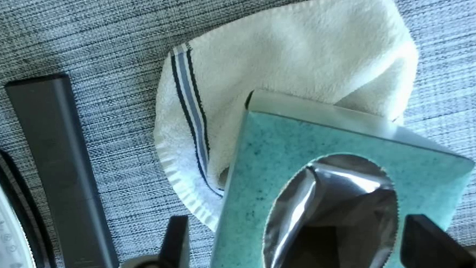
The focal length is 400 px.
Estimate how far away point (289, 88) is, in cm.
30.5
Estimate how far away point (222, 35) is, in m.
0.303
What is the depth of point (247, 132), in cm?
19.0
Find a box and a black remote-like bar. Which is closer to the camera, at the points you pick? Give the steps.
Box: pixel (245, 197), depth ≈ 19.9 cm
Black remote-like bar: pixel (59, 170), depth ≈ 33.8 cm
Compare the depths: 19.9 < 33.8
Closer: box
